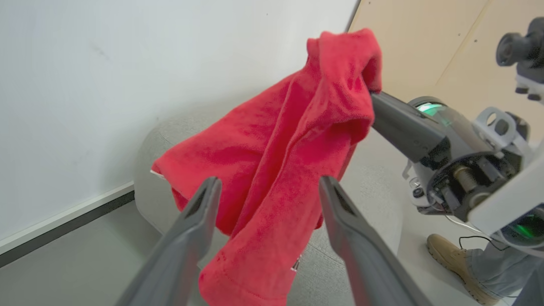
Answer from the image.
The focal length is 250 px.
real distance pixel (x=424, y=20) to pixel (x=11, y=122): 1.74 m.
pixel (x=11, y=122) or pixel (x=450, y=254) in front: Pixel (x=11, y=122).
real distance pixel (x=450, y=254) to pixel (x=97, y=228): 1.14 m.
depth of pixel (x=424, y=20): 1.35 m.
